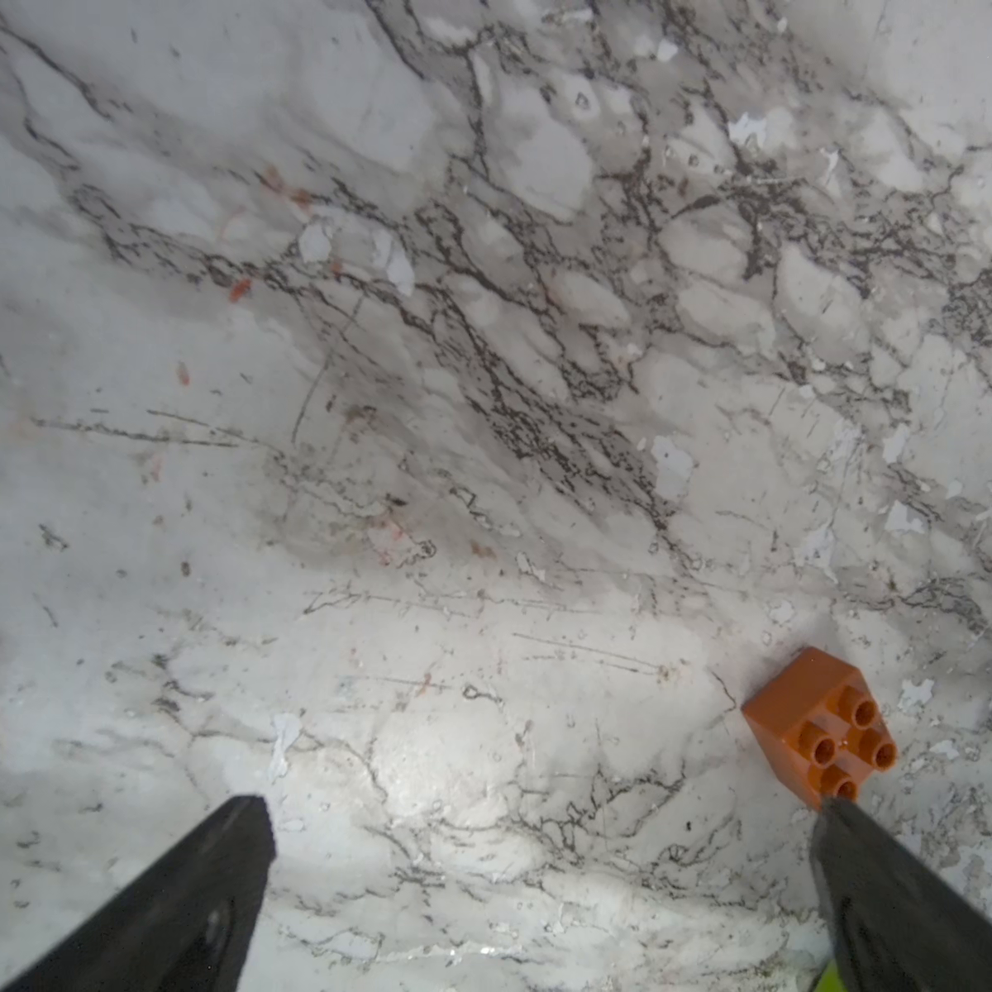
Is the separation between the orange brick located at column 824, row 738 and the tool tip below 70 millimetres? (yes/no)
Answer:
no
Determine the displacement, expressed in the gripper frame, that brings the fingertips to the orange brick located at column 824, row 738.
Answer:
83 millimetres right, 38 millimetres down and 51 millimetres forward
